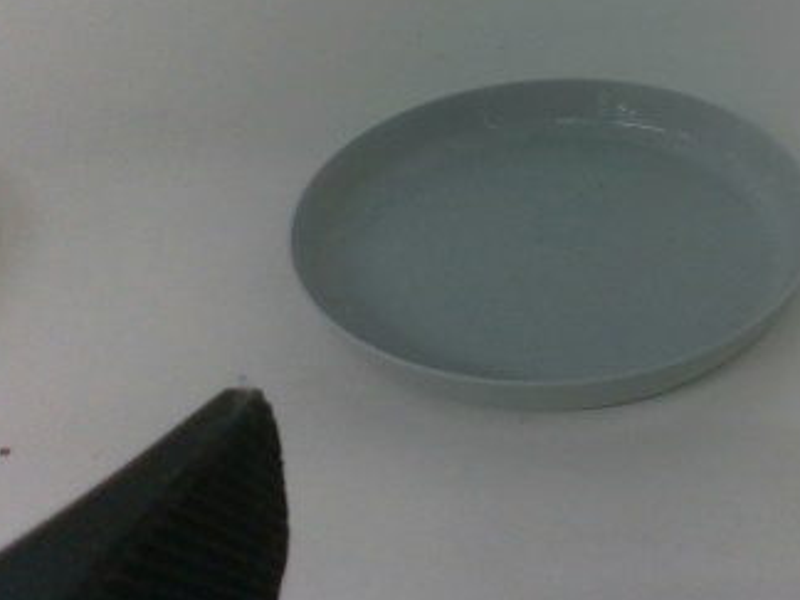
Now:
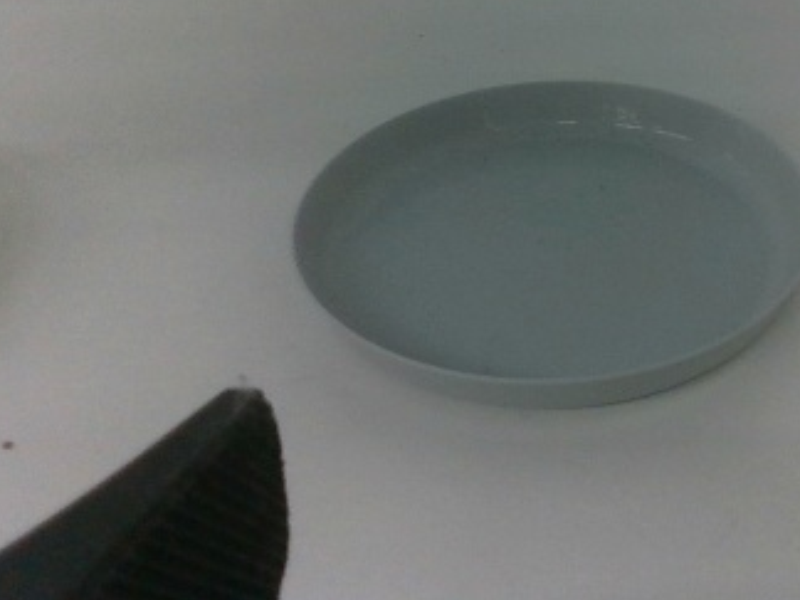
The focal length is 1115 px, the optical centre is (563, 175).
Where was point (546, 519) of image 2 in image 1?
[547, 522]
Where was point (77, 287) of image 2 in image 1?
[74, 291]
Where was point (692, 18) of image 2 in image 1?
[691, 15]
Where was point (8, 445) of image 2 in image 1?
[5, 451]
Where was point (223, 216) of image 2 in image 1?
[220, 217]
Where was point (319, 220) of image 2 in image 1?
[317, 222]
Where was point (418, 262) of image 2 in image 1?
[417, 263]
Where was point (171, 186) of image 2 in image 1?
[168, 188]
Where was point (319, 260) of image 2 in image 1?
[317, 262]
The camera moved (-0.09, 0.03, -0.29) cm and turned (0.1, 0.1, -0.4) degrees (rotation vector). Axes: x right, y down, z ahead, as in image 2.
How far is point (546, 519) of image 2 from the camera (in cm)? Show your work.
In image 1: (547, 522)
Lens distortion: small
Corrected for the turn = (547, 522) rotated by (-0.1, -0.1, 0.4) degrees = (543, 524)
Shift in y = 524 - 519 = 5 px, too small to triangulate
Estimated depth ≈ 30.7 cm
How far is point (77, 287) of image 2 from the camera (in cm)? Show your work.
In image 1: (74, 291)
Lens distortion: small
Corrected for the turn = (74, 291) rotated by (-0.1, -0.1, 0.4) degrees = (71, 290)
Shift in x = 71 - 77 = -6 px, too small to triangulate
Estimated depth ≈ 39.7 cm
